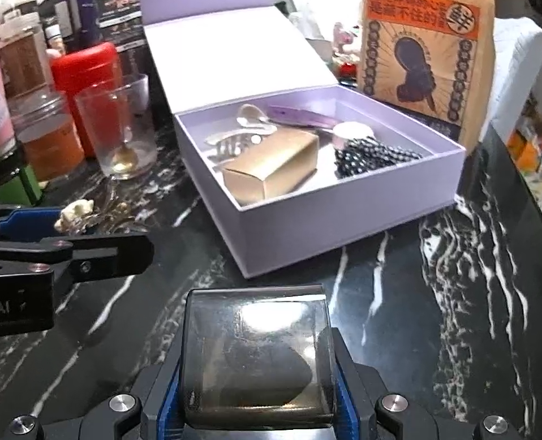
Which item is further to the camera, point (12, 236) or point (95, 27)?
point (95, 27)

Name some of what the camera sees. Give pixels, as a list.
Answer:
- smoky transparent box [258, 358]

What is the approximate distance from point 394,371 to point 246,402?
133 mm

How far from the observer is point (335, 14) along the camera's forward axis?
978 mm

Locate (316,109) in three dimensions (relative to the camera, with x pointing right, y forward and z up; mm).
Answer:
(61, 446, 148)

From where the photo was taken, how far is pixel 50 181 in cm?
37.9

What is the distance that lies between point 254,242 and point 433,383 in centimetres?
14.6

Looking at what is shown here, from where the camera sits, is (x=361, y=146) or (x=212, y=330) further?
(x=361, y=146)

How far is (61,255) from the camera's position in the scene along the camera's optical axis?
0.104 meters

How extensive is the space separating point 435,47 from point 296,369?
14.73 inches

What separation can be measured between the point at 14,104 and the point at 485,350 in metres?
0.533

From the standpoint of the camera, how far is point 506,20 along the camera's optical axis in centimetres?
61.5

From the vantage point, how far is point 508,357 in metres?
0.176

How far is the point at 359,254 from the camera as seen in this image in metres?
0.262

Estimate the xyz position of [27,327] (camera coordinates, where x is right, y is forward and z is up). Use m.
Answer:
(-0.070, 0.079, -0.030)

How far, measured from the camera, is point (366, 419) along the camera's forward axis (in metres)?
0.068

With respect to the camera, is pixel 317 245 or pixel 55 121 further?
pixel 55 121

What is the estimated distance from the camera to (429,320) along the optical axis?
207mm
